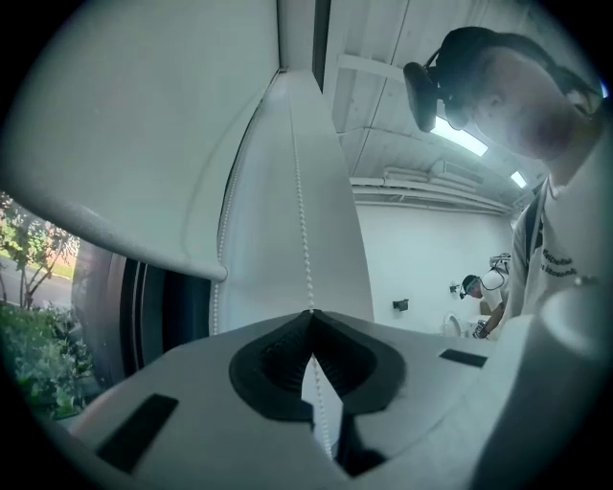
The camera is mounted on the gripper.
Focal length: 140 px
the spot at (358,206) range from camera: 6.6 feet
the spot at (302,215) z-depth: 0.7 feet
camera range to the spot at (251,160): 0.9 feet
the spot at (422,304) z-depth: 5.0 feet
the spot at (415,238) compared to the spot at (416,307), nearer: the spot at (416,307)
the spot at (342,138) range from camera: 4.5 feet
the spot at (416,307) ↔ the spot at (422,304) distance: 0.4 feet
